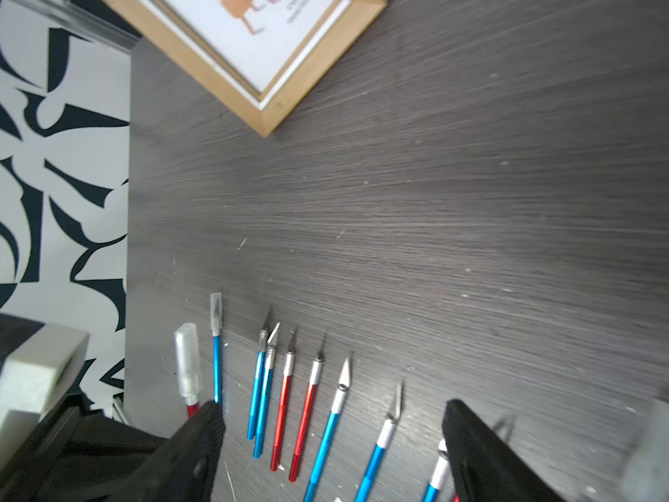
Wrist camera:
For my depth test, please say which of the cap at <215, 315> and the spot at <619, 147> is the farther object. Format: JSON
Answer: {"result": "cap at <215, 315>"}
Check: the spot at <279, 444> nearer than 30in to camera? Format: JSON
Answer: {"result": true}
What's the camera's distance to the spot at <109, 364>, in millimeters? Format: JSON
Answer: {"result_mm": 625}
